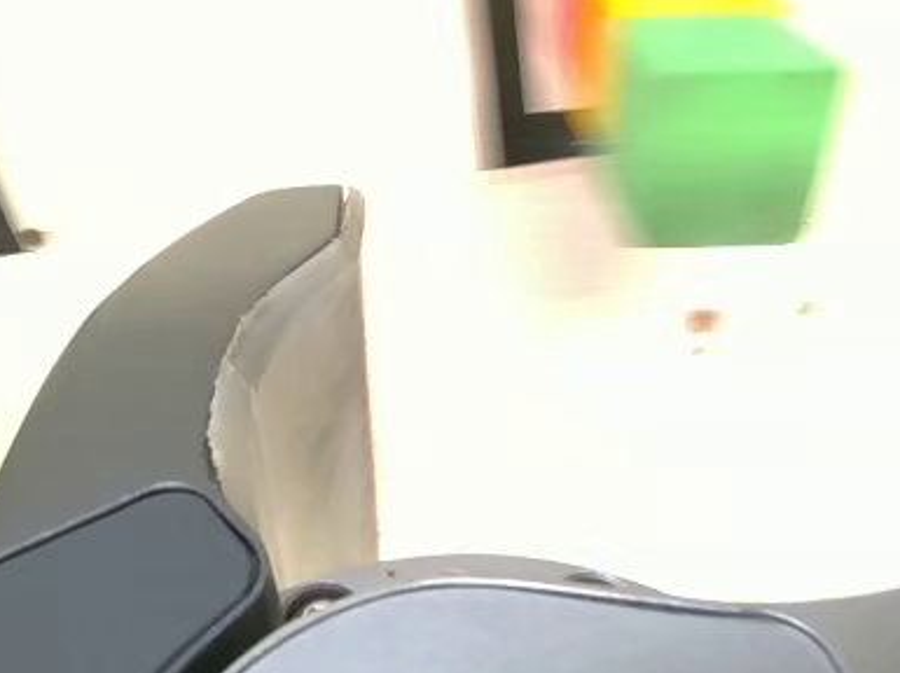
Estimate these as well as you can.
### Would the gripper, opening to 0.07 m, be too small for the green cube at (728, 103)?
No.

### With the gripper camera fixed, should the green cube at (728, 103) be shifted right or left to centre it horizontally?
left

